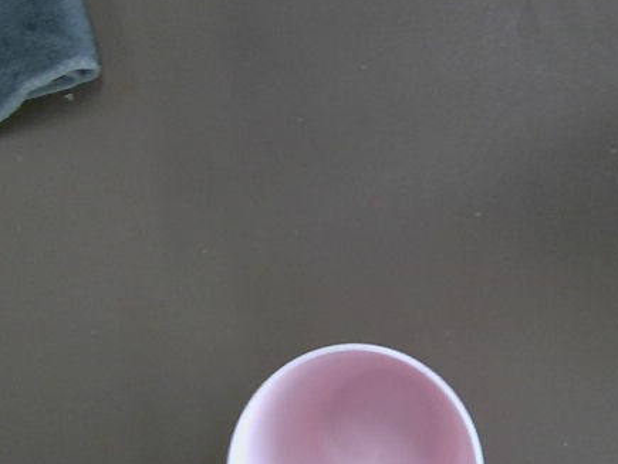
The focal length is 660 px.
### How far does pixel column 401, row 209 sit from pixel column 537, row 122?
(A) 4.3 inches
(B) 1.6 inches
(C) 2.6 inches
C

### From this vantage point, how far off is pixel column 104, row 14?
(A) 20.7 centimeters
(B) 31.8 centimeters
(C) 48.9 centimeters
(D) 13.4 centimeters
B

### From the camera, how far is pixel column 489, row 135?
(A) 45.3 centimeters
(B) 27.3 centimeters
B

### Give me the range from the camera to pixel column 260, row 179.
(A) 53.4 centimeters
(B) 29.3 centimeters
B

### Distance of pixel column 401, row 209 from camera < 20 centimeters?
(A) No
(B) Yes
A

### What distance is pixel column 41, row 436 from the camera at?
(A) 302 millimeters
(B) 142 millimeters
A

